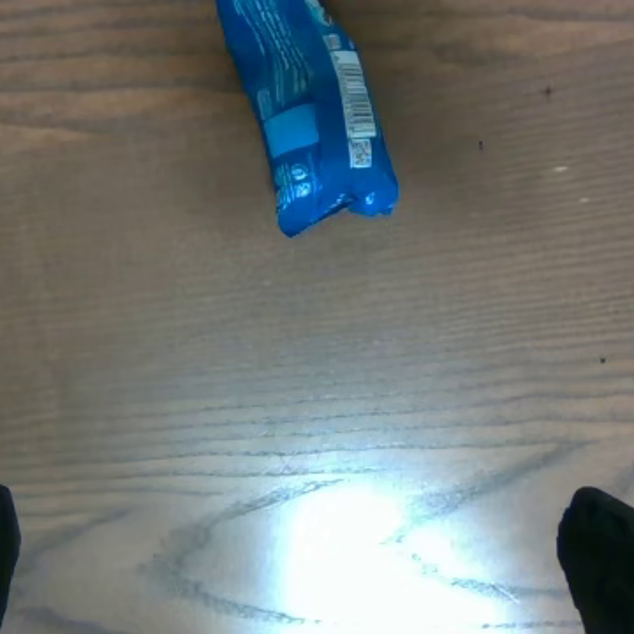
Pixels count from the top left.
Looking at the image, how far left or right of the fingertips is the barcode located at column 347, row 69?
2.6 centimetres to the right, more or less.
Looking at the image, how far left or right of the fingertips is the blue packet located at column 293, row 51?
0.4 centimetres to the right, more or less.
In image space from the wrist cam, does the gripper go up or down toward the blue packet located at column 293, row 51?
Shift up, then it points at the blue packet located at column 293, row 51.
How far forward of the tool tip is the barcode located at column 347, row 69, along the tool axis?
Looks like 18.3 centimetres.
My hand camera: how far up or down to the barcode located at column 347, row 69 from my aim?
The barcode located at column 347, row 69 is 6.1 centimetres up.
